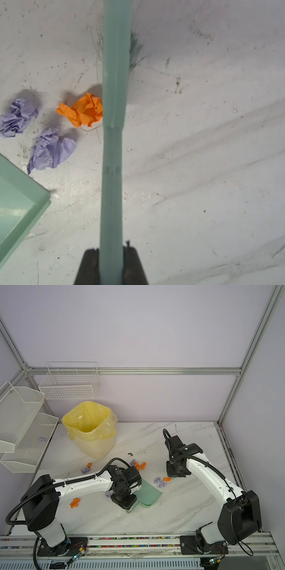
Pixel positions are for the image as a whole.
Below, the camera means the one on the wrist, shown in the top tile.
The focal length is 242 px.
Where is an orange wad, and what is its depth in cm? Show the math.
Location: (82, 111)
Edge pixels: (77, 101), (87, 126)
Size in the image = sqrt((87 - 77)^2 + (126 - 101)^2) = 27 px
Physical size: about 2.2 cm
Distance from the camera = focal length * physical size / size in the image = 242 * 2.2 / 27 = 19.7 cm
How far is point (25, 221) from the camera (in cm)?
23.5
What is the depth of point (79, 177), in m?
0.226
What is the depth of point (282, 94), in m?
0.208
